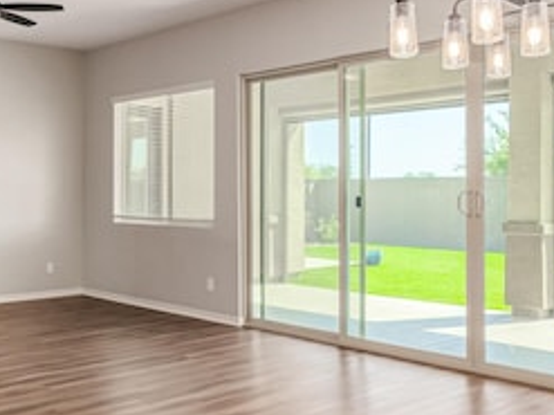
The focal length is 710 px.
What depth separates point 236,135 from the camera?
6734mm

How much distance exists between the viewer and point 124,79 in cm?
806

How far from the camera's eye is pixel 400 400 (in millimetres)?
4343

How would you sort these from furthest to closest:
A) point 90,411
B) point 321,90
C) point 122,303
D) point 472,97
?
point 122,303 → point 321,90 → point 472,97 → point 90,411

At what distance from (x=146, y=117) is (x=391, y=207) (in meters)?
3.42

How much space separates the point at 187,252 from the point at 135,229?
97 centimetres

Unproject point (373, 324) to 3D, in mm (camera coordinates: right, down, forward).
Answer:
(766, 948, 5801)

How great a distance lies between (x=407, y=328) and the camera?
18.3 ft

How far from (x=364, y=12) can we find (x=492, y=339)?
2.69 meters

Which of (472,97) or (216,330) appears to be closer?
(472,97)

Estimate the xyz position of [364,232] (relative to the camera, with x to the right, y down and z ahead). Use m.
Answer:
(0.70, 0.20, 5.87)

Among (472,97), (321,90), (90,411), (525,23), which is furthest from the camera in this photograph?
(321,90)

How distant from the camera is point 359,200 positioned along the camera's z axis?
5886mm

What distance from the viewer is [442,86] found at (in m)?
5.38

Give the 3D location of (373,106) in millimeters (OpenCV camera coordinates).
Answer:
(765, -817, 5819)

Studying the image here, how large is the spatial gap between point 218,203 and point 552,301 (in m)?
3.26

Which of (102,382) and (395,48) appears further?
(102,382)

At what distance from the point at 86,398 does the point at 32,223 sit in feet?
14.6

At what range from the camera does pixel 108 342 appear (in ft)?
19.2

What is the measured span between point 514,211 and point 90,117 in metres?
5.43

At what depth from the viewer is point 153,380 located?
4677mm

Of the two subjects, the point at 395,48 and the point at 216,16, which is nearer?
the point at 395,48

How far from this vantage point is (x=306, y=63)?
6.18 meters
